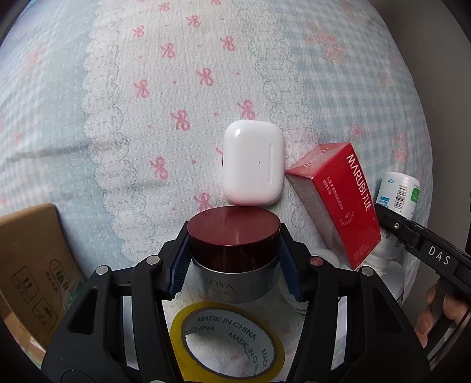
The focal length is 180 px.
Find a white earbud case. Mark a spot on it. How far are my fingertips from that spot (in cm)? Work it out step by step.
Where the fingertips would meet: pixel (235, 227), depth ≈ 13.1 cm
White earbud case: pixel (252, 145), depth ≈ 11.4 cm
Ahead = object depth − fingertip depth = 11.4 − 13.1 = -1.7 cm
Right of the fingertips ≈ 1.1 cm
Down from the fingertips ≈ -5.7 cm
Total distance = √(ahead² + right² + down²) = √((-1.7)² + 1.1² + (-5.7)²) = 6.0 cm
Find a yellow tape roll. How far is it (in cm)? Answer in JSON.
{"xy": [205, 313], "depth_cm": 13.0}
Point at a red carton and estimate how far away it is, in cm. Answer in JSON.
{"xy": [327, 178], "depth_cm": 10.1}
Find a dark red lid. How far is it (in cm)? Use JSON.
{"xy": [229, 238], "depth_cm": 8.4}
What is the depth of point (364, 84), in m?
0.142
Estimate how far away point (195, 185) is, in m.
0.124
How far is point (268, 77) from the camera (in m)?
0.124
